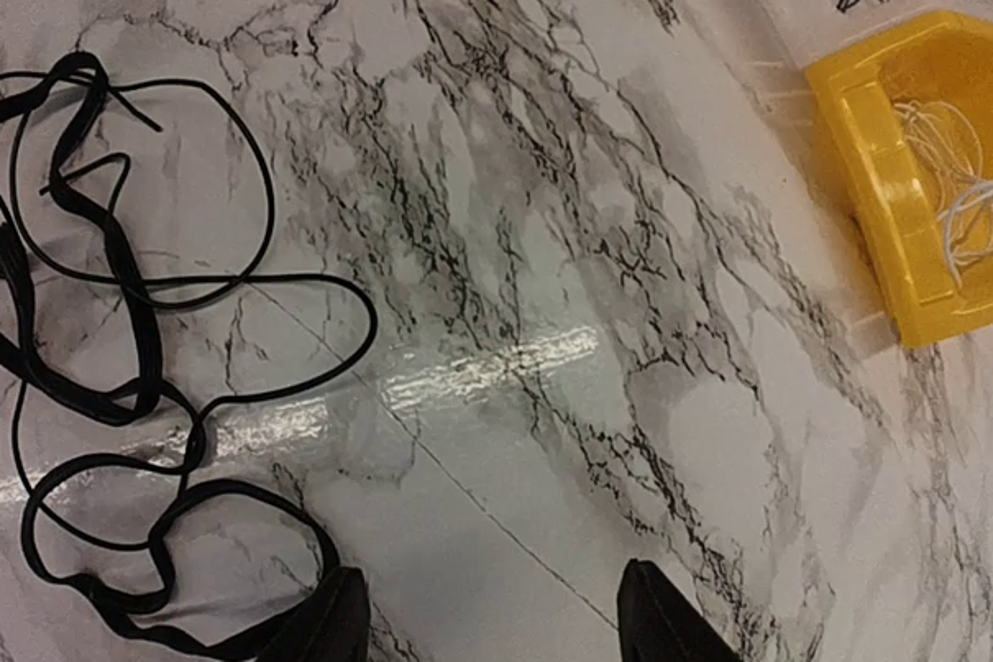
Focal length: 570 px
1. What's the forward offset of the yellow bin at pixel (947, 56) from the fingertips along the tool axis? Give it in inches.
approximately 5.2 inches
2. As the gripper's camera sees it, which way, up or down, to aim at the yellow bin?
up
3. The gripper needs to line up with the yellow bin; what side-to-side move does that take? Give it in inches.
right 7.5 inches
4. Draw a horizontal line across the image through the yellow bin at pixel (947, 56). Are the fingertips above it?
no
